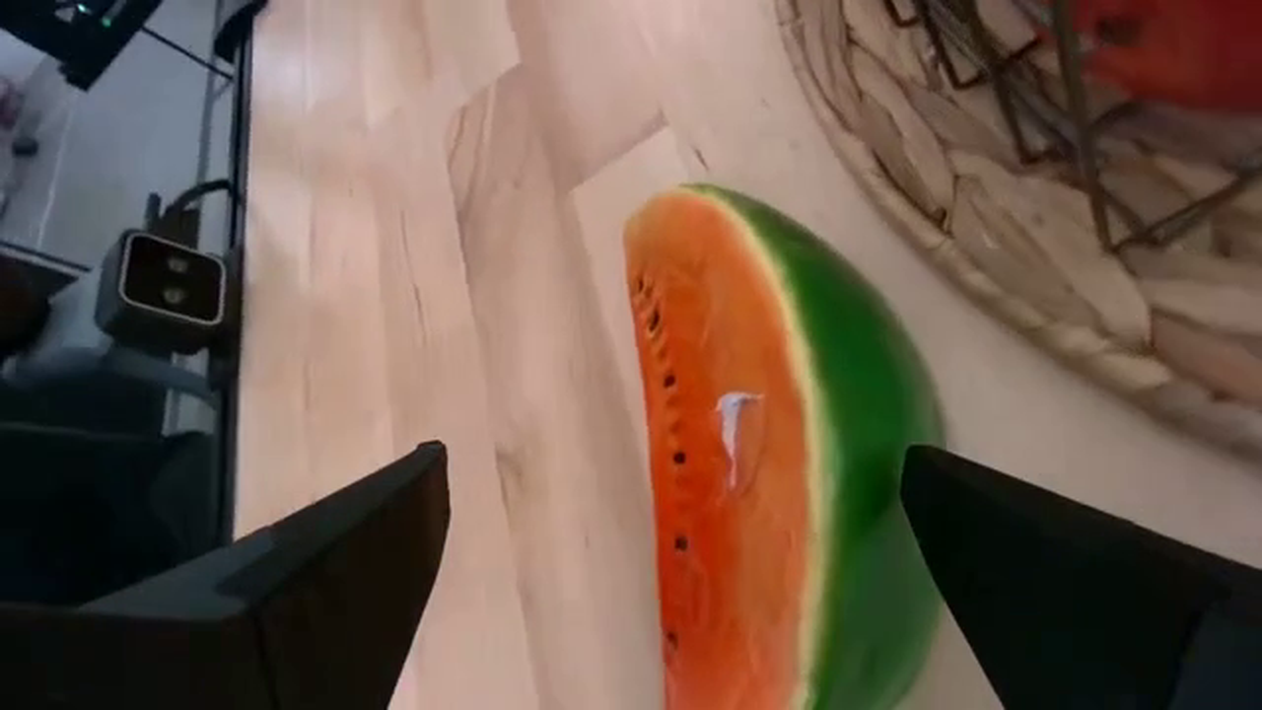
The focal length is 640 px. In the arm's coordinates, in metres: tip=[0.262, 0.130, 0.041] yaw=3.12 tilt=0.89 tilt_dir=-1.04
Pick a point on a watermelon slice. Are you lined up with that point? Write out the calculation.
Watermelon slice: at (785, 383)
Spot straight below the gripper: (720, 480)
Offset right in the image ≈ 0.017 m
Offset up in the image ≈ 0.015 m
Image right, in the arm's axes = (cos(yaw), sin(yaw)) = (cos(3.12), sin(3.12)) = (-1.000, 0.022)
Image up, in the arm's axes = (-sin(yaw), cos(yaw)) = (-0.022, -1.000)
Move = offset right × image right + offset up × image up = 0.017 × (-1.000, 0.022) + 0.015 × (-0.022, -1.000) = (-0.017, -0.015) m
Target = tip + move = (0.262, 0.130) + (-0.017, -0.015) = (0.245, 0.115) m
Length of the move = √((-0.017)² + (-0.015)²) = 0.023 m
Lined up (within 0.02 m)? 0.023 ≥ 0.02, so no
